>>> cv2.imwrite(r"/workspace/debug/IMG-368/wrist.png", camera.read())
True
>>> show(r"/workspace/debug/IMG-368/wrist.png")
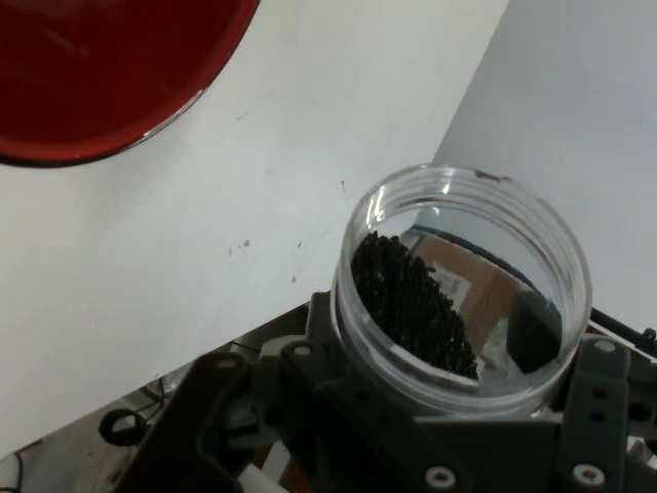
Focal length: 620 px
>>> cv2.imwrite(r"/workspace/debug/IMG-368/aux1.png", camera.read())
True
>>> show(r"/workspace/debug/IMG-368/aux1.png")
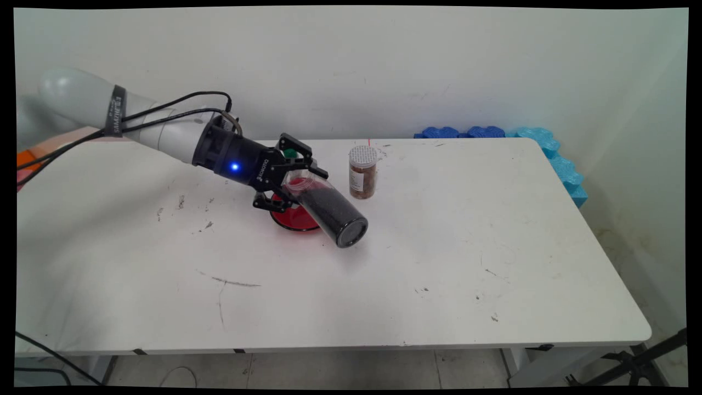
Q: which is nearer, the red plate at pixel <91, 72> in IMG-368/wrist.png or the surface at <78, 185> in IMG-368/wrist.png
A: The red plate at pixel <91, 72> in IMG-368/wrist.png.
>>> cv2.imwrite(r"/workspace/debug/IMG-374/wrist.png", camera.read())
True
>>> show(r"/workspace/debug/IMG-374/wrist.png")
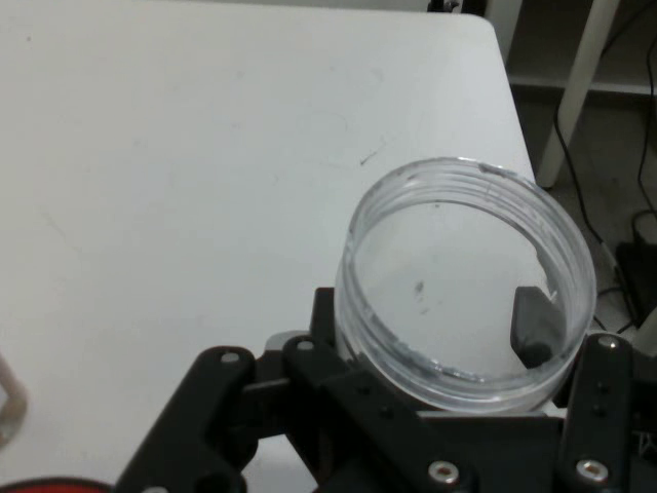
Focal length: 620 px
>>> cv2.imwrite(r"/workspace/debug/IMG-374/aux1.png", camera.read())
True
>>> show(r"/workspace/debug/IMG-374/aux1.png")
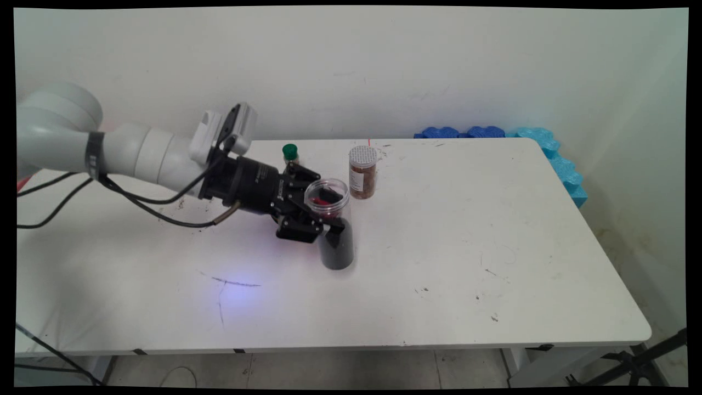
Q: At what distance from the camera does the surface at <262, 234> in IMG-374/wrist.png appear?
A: 482 millimeters.
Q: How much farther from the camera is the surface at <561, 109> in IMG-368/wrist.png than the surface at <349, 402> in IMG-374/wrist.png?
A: 931 millimeters.
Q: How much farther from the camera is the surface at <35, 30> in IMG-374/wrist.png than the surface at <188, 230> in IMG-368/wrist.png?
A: 277 millimeters.
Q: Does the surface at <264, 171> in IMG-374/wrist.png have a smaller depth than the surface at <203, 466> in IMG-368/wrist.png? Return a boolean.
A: False
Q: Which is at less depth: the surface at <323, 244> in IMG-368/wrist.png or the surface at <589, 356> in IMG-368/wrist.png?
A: The surface at <589, 356> in IMG-368/wrist.png.
